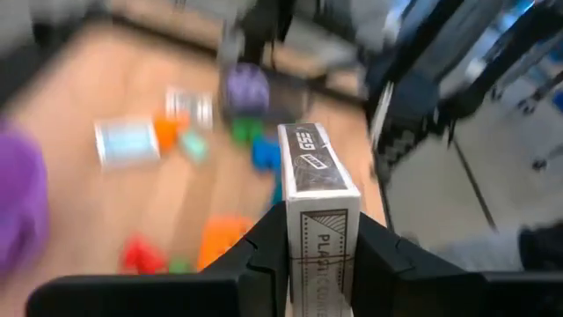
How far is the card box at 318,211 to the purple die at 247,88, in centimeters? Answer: The distance is about 52.4 centimeters.
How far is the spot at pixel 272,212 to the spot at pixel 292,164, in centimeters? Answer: The distance is about 1.8 centimeters.
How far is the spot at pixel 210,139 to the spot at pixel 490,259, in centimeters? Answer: The distance is about 82.2 centimeters.
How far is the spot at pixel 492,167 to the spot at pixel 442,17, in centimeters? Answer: The distance is about 264.0 centimeters.
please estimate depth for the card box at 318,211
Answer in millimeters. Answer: The depth is 76 millimeters.
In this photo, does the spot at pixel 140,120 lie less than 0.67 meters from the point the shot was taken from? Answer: yes
